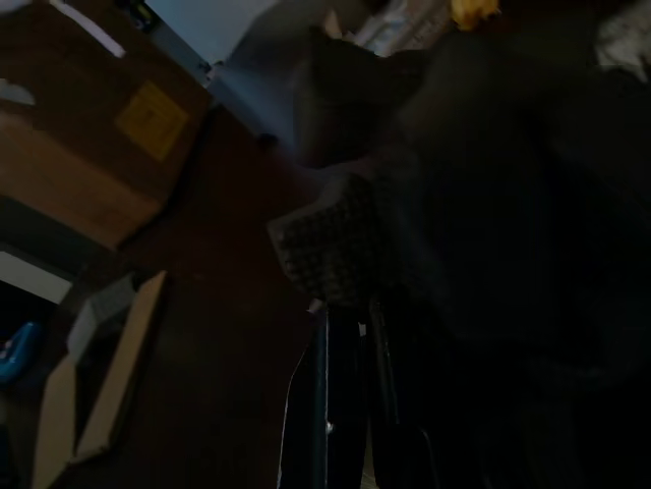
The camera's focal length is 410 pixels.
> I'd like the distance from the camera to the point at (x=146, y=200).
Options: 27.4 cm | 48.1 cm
48.1 cm
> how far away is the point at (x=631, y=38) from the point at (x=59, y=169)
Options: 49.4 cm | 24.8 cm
49.4 cm
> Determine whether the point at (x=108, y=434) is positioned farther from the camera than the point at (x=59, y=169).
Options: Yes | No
No
